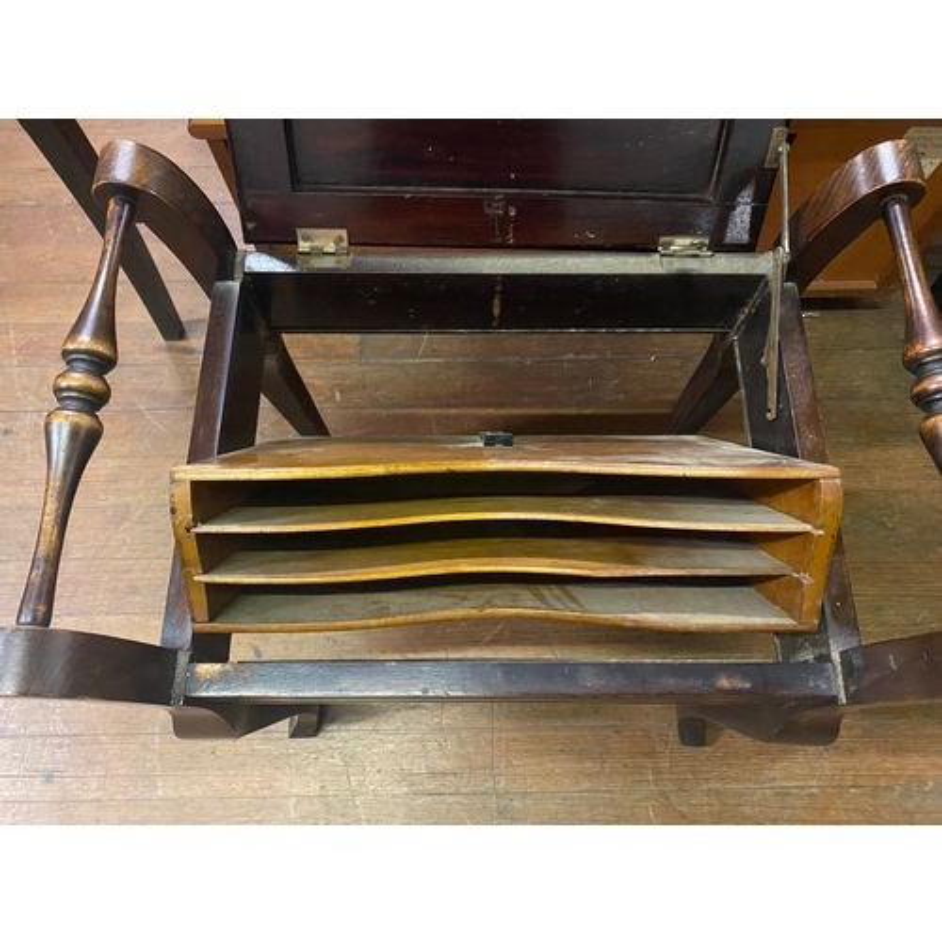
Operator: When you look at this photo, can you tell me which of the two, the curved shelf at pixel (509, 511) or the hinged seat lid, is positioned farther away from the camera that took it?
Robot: The hinged seat lid is further.
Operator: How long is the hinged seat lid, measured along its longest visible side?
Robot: I make the hinged seat lid about 44.8cm.
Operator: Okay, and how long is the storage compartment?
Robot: 48.1cm, roughly.
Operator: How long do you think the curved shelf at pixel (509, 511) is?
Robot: That's around 43.5cm.
